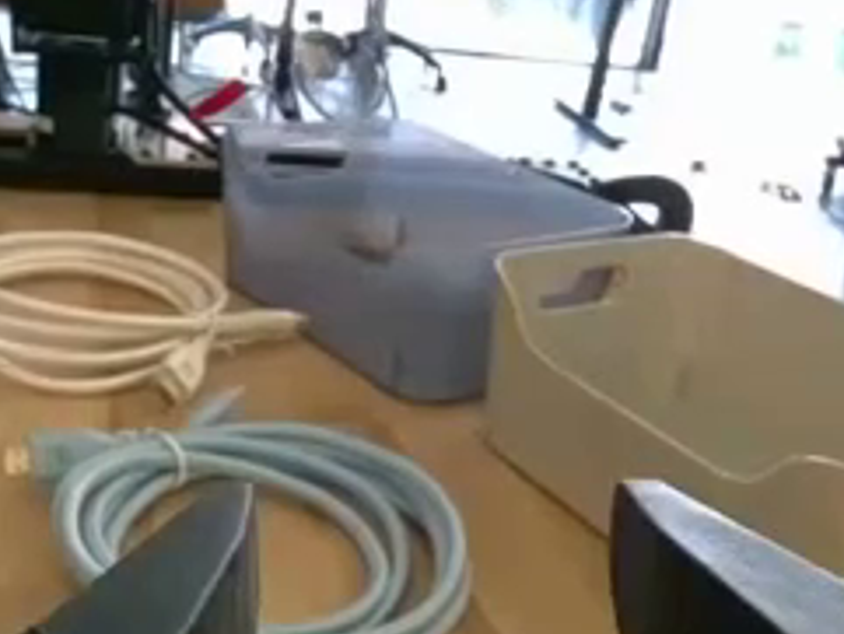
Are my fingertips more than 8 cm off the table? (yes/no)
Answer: Yes
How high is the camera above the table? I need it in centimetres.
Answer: Roughly 24.2 cm
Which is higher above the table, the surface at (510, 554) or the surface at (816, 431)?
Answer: The surface at (816, 431)
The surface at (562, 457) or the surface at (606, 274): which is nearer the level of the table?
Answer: The surface at (562, 457)
